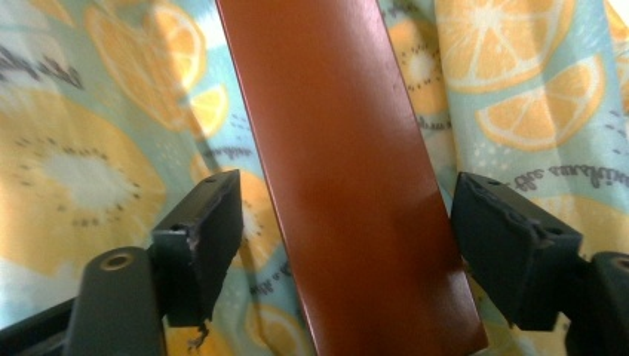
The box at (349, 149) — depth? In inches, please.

The picture puts the box at (349, 149) at a depth of 3.2 inches.

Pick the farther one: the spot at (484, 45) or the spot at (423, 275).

Ranking the spot at (484, 45) and the spot at (423, 275) by depth, the farther comes out as the spot at (484, 45).

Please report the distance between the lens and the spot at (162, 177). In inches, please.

The camera is separated from the spot at (162, 177) by 4.2 inches.

